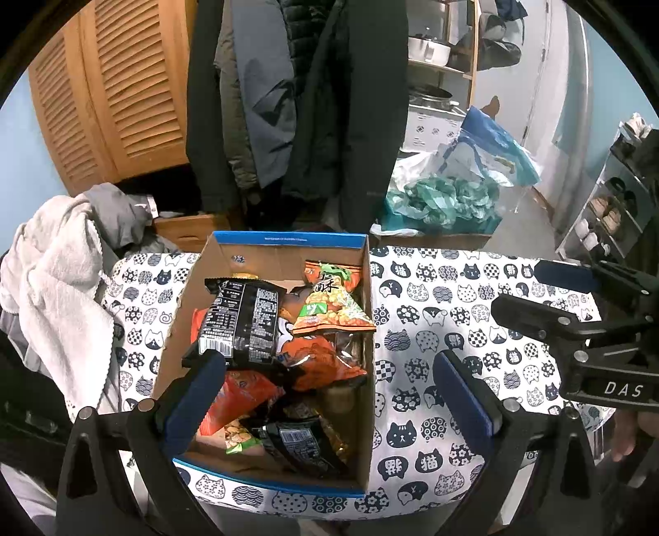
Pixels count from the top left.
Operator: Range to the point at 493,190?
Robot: The point at 493,190 sits about 48.7 centimeters away.
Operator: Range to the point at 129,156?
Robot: The point at 129,156 sits about 54.3 centimeters away.
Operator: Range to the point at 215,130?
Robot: The point at 215,130 sits about 46.9 centimeters away.
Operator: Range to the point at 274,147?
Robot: The point at 274,147 sits about 53.9 centimeters away.
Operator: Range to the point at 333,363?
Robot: The point at 333,363 sits about 22.9 centimeters away.
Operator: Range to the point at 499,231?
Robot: The point at 499,231 sits about 106.6 centimeters away.
